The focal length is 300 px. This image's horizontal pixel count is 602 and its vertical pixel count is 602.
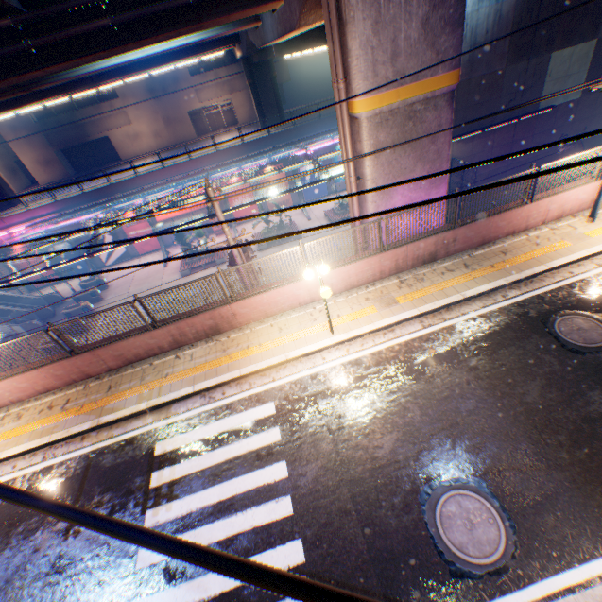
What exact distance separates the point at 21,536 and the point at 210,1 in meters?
15.4

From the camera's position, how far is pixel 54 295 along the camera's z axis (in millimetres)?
26682

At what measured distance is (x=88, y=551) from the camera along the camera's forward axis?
622cm

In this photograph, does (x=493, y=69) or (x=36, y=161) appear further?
(x=36, y=161)

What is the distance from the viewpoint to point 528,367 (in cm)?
708

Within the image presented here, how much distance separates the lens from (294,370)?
8.51 metres

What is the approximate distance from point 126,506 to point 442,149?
13.2 metres

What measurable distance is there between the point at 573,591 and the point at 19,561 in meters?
10.2

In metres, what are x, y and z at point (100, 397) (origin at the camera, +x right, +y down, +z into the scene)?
(-6.06, 2.92, 9.13)

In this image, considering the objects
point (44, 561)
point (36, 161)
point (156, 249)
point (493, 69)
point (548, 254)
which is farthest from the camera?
point (36, 161)

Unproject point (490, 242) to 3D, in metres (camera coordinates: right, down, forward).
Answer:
(6.56, -2.02, 10.50)

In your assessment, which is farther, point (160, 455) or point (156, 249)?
point (156, 249)

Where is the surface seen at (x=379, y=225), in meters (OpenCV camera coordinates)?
(2.34, -2.25, 9.04)

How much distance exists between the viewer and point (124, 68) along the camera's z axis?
22.2 m

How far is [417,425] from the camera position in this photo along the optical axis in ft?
21.8

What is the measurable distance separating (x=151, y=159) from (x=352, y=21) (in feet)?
135

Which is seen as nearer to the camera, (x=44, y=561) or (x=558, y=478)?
(x=558, y=478)

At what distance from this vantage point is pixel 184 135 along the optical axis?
43.5 m

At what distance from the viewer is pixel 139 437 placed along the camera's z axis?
802 cm

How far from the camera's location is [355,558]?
17.1ft

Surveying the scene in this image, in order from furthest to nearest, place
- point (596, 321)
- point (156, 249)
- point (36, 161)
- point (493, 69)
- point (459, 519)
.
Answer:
point (36, 161), point (156, 249), point (493, 69), point (596, 321), point (459, 519)

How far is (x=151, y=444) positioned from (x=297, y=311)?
5.50 metres

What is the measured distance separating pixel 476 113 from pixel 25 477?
2685cm
